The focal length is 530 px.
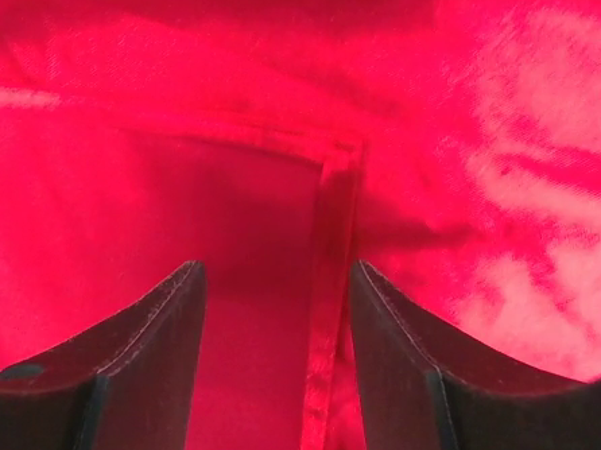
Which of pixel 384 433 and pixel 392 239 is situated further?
pixel 392 239

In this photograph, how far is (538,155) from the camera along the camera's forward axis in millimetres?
145

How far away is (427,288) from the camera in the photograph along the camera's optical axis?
0.541 ft

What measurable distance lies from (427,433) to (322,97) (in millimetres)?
95

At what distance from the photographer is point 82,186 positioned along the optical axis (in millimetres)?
160

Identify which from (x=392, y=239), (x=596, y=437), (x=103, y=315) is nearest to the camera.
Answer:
(x=596, y=437)

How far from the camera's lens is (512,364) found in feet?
0.27

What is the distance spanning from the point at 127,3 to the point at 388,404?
0.384 ft

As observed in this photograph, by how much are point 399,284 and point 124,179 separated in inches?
3.53

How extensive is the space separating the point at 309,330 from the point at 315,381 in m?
0.02

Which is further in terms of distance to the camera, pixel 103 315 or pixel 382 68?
pixel 103 315

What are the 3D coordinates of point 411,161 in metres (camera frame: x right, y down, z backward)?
(0.031, -0.018, -0.148)

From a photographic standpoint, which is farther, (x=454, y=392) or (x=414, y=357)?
(x=414, y=357)

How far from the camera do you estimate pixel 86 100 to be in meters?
0.15

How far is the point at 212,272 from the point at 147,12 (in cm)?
7.9

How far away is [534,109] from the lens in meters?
0.14

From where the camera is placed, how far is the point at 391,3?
13.2 centimetres

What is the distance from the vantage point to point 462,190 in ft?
0.49

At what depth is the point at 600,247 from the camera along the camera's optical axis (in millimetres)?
156

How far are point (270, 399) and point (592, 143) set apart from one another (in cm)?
12.9

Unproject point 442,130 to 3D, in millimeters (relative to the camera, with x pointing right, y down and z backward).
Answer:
(38, -26, -144)

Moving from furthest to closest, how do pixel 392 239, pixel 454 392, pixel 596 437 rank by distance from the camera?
pixel 392 239 > pixel 454 392 > pixel 596 437

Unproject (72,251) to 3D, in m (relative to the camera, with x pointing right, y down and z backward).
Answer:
(-0.074, 0.009, -0.170)
